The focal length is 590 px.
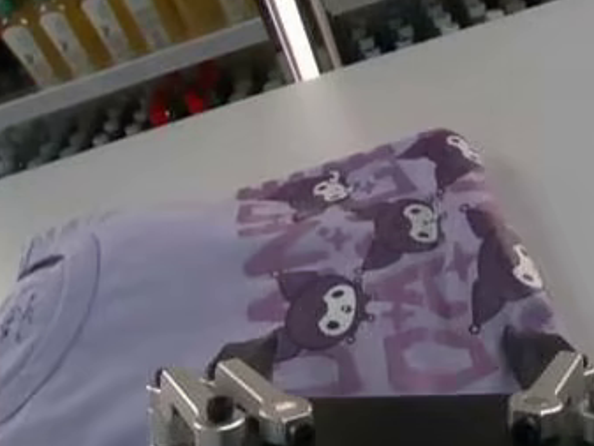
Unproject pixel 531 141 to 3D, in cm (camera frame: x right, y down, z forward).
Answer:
(13.9, -4.8, 33.1)

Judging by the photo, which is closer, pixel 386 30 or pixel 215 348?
pixel 215 348

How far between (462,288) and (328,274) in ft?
0.208

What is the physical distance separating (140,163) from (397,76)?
220 millimetres

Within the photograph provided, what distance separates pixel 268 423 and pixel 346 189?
0.551 feet

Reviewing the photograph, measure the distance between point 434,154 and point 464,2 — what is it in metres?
0.903

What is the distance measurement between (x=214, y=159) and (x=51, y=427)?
0.792 ft

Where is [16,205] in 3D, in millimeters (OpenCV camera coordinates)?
(-229, -15, 518)

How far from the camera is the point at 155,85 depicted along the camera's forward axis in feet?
4.199

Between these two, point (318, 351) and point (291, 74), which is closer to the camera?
point (318, 351)

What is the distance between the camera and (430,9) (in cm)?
111.5

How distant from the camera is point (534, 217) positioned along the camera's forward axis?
0.280 meters

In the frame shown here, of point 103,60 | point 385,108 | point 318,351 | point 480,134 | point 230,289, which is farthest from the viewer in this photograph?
point 103,60

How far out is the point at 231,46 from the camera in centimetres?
101.4

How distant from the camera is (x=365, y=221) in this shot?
0.943 ft

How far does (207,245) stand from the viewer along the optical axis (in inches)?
11.98

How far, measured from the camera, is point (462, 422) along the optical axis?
0.538 feet

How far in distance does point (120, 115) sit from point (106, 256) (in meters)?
1.053

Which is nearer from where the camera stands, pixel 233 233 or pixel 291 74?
pixel 233 233

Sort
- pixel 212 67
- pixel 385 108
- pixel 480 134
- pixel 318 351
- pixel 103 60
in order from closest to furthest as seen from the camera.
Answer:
pixel 318 351
pixel 480 134
pixel 385 108
pixel 103 60
pixel 212 67

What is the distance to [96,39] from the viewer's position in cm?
105.9

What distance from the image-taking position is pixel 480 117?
370 mm

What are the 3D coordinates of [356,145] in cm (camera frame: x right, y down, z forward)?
(4.2, -5.3, 39.6)
